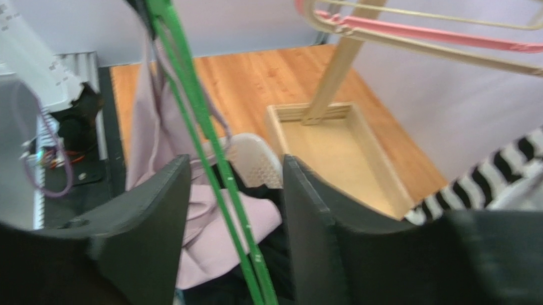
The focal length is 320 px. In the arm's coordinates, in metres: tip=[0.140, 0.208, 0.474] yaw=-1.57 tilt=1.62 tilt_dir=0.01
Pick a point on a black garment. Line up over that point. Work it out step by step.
Black garment: pixel (223, 290)
Spot straight below the gripper: below the image
Offset right in the image ≈ 0.035 m
Offset up in the image ≈ 0.028 m
Image right, in the arm's axes = (cos(yaw), sin(yaw)) = (cos(-1.57), sin(-1.57)) = (0.001, -1.000)
Image up, in the arm's axes = (-sin(yaw), cos(yaw)) = (1.000, 0.001)
Move = offset right × image right + offset up × image up = 0.035 × (0.001, -1.000) + 0.028 × (1.000, 0.001) = (0.028, -0.035) m
New position = tip + move = (0.140, 0.208) + (0.028, -0.035) = (0.168, 0.173) m
Distance to move = √(0.028² + (-0.035)²) = 0.045 m
Lined up before the move (within 0.02 m)? 0.045 ≥ 0.02, so no
